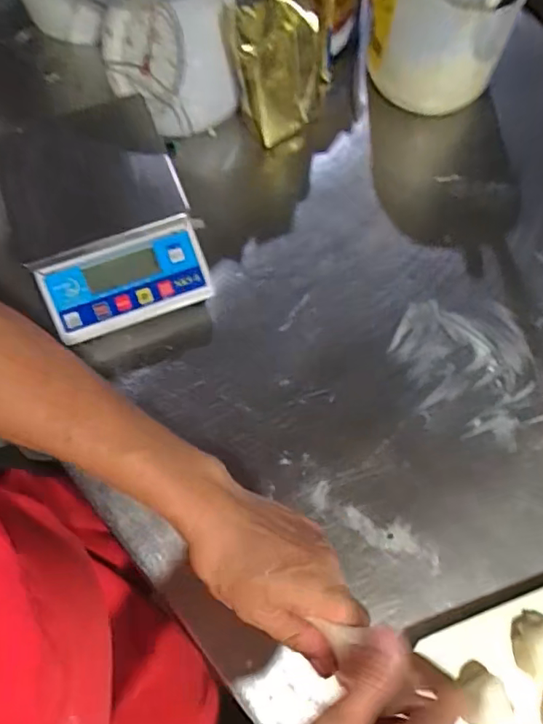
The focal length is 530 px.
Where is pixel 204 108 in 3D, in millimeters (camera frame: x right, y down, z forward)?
(-84, -312, 719)

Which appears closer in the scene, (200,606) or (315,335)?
(200,606)

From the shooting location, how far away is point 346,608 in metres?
0.319

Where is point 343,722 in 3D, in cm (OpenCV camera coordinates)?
(4.0, 19.7, 26.2)

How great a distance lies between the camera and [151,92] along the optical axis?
0.690 metres

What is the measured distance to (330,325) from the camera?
0.621 metres

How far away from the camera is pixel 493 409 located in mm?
572

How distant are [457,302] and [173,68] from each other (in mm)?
428

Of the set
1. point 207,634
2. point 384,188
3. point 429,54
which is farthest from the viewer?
point 384,188

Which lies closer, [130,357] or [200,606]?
[200,606]

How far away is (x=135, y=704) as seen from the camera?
0.515m

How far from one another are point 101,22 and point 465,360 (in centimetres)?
62.7

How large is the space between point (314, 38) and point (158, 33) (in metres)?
0.183

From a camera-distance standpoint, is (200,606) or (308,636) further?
(200,606)

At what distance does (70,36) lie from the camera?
78.5 centimetres

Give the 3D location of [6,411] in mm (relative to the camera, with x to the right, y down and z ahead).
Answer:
(-163, 32, 326)

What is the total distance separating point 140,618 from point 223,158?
0.571 metres

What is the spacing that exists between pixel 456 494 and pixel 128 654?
1.289 ft

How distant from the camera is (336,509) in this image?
1.749 feet

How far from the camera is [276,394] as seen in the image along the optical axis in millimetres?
585

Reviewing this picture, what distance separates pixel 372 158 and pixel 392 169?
31 millimetres

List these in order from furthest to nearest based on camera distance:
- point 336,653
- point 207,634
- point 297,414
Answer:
point 297,414
point 207,634
point 336,653

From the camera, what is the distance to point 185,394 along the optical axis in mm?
589
